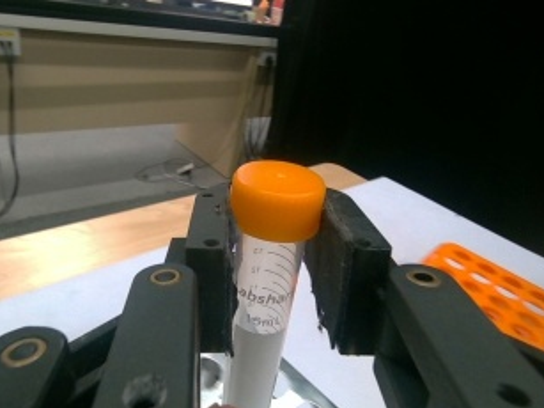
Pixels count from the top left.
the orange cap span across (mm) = 23
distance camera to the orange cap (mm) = 94
